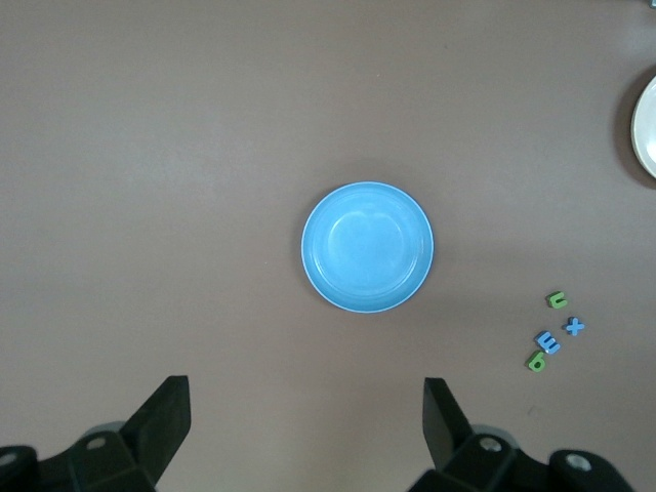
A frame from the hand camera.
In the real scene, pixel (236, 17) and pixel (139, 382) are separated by 23.1in, point to point.
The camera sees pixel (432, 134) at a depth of 24.0in.
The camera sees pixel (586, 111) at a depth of 24.1in.
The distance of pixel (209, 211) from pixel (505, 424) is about 23.7in.
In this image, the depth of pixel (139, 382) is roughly 25.2in.
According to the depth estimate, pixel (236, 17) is 23.0in from the camera.
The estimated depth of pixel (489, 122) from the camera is 24.0in.
